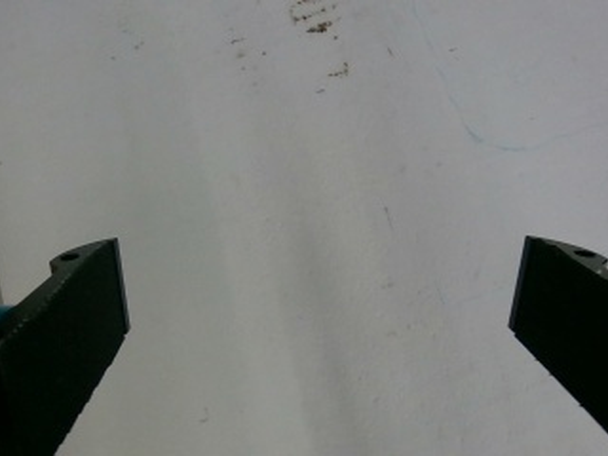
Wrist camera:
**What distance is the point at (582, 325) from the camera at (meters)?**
Close to 0.082 m.

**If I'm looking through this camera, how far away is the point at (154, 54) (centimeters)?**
The point at (154, 54) sits about 26.2 cm away.

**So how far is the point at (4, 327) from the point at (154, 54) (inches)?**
It's about 9.7 in.

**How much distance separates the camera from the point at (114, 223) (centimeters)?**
I'd say 24.6 cm.

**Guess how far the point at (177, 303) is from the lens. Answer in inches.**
9.5 in from the camera.

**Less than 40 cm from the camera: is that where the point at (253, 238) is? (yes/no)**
Yes

